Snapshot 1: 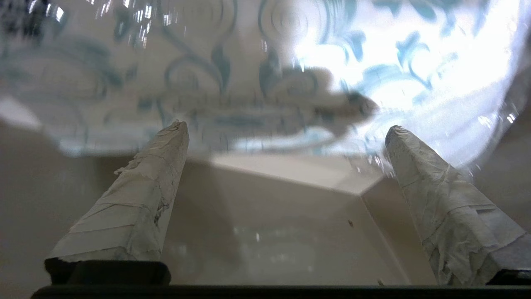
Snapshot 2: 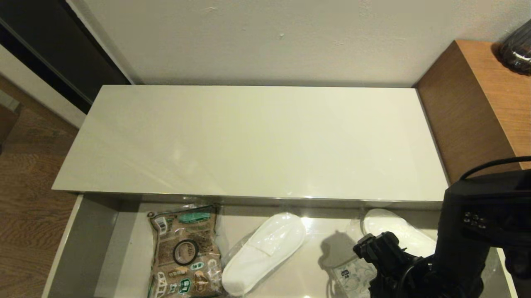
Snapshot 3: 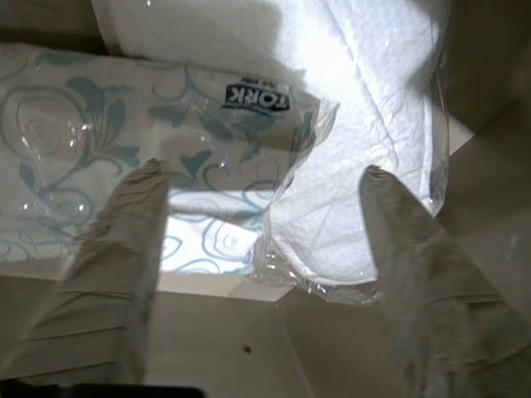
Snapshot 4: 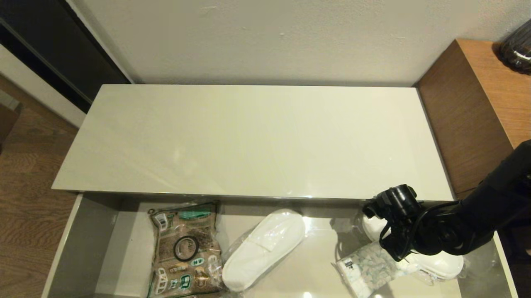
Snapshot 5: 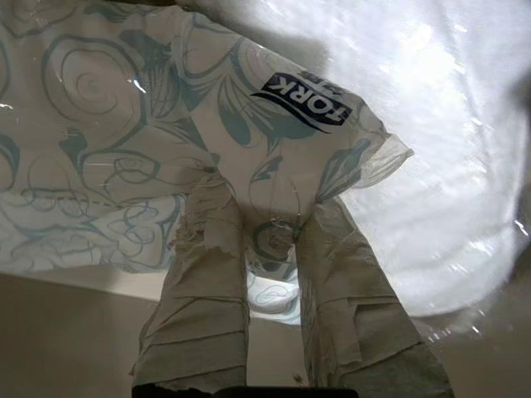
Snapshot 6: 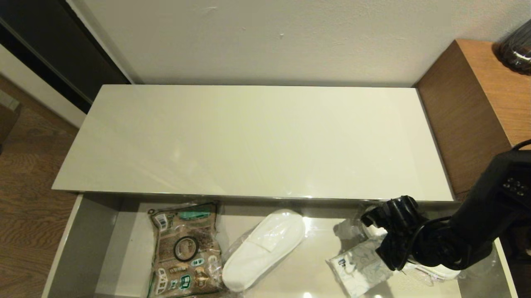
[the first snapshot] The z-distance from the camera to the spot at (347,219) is 11.4 in.
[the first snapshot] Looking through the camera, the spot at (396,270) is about 10.9 in away.
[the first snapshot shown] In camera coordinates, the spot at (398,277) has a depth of 10.8 in.
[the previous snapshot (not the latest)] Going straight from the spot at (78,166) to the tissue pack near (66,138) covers 0.5 in.
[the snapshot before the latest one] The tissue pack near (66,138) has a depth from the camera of 6.7 in.
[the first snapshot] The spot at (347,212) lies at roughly 11.7 in from the camera.
